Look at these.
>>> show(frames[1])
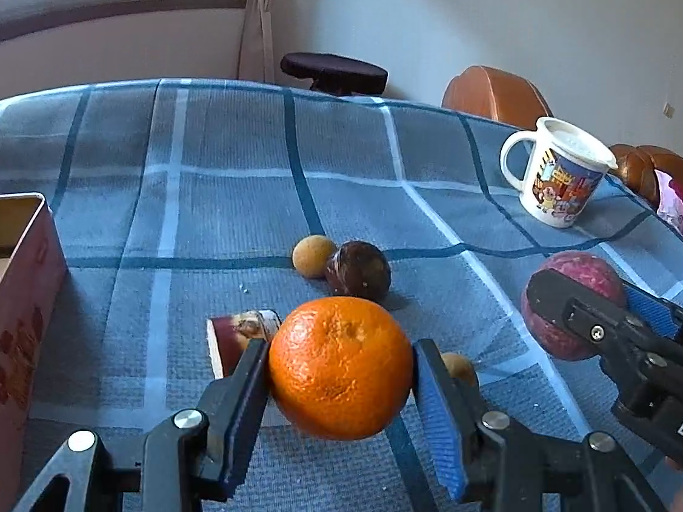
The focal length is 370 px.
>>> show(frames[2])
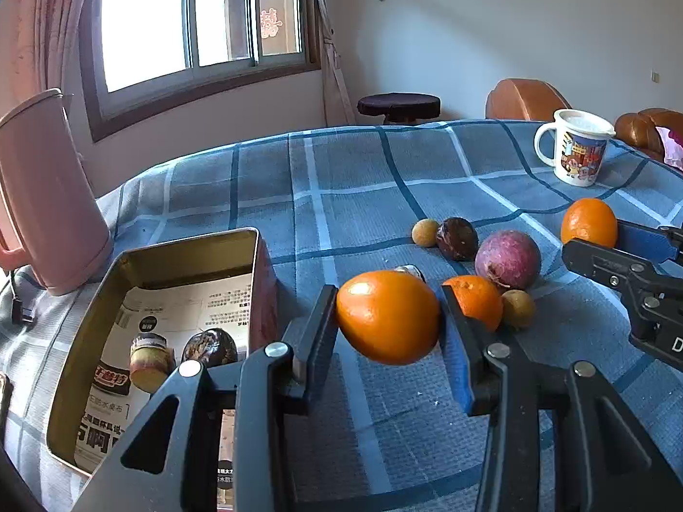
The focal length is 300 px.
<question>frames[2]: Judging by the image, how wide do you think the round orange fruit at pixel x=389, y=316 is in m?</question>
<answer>0.037 m.</answer>
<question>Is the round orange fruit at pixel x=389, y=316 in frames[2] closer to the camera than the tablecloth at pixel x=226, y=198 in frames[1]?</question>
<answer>Yes.</answer>
